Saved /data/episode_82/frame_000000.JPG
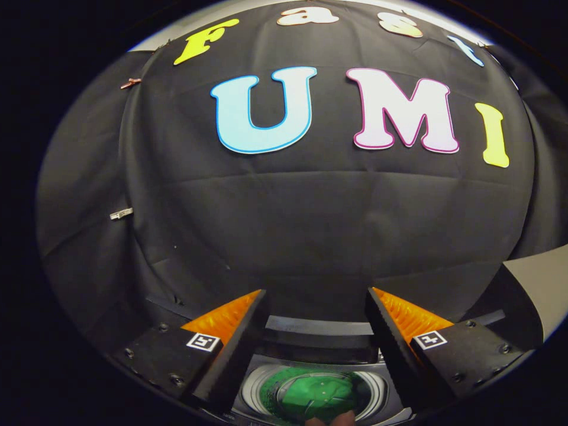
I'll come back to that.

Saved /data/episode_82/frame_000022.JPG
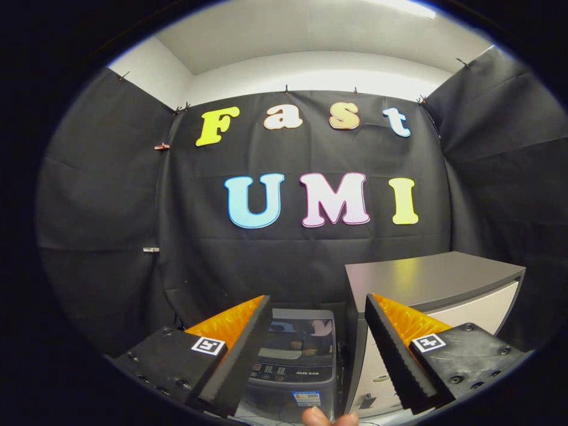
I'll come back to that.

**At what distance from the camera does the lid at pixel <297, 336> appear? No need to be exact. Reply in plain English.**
Relative to the camera, the lid at pixel <297, 336> sits at a depth of 45 cm.

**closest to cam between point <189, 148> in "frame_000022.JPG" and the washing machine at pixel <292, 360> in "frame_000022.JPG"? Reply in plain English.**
When point <189, 148> in "frame_000022.JPG" and the washing machine at pixel <292, 360> in "frame_000022.JPG" are compared by distance to the camera, the closer is the washing machine at pixel <292, 360> in "frame_000022.JPG".

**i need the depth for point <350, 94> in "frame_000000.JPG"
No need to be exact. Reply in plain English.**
Judging by eye, point <350, 94> in "frame_000000.JPG" is 41 cm from the camera.

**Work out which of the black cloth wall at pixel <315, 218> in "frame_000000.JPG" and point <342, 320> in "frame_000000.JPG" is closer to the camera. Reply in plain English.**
Between the black cloth wall at pixel <315, 218> in "frame_000000.JPG" and point <342, 320> in "frame_000000.JPG", the lens is nearest to the black cloth wall at pixel <315, 218> in "frame_000000.JPG".

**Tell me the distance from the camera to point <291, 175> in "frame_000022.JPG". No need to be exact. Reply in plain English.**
Point <291, 175> in "frame_000022.JPG" is at a depth of 100 cm.

